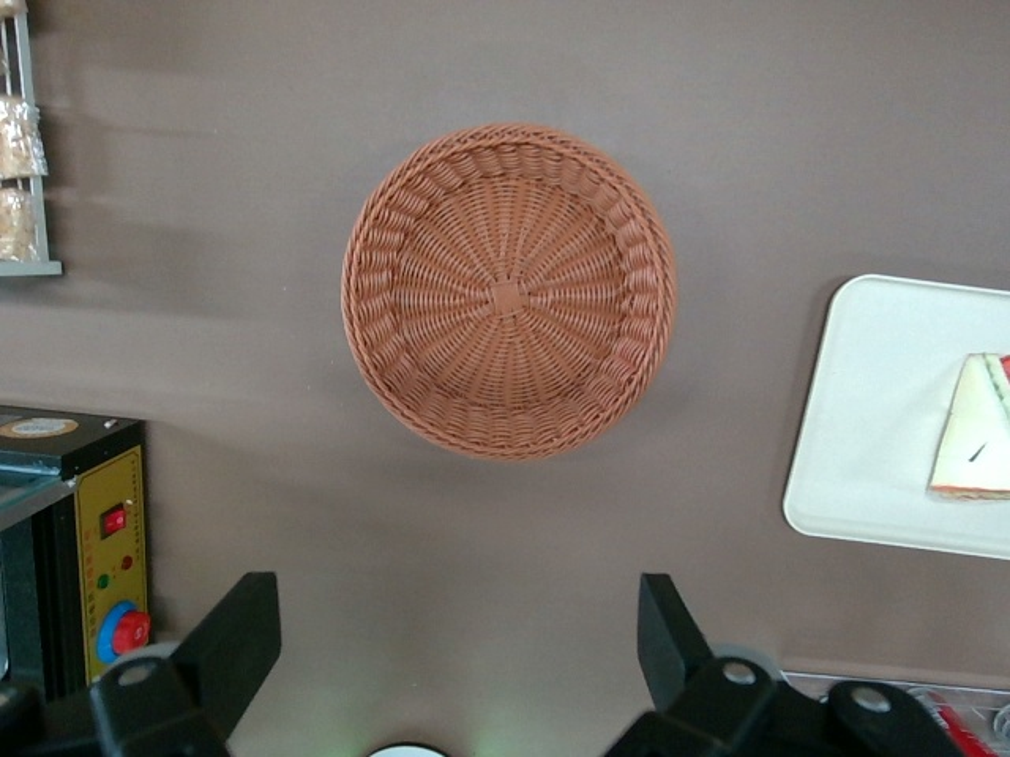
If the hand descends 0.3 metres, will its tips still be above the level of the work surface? yes
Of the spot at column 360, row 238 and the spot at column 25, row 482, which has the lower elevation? spot at column 360, row 238
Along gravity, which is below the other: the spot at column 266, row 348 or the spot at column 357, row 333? spot at column 266, row 348
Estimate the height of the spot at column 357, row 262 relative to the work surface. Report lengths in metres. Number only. 0.050
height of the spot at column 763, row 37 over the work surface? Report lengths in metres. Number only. 0.000
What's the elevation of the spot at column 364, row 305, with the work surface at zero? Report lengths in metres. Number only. 0.040
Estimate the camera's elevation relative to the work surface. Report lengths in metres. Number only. 0.592
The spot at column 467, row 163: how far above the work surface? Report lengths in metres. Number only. 0.032
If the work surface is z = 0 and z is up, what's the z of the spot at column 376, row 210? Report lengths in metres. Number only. 0.050
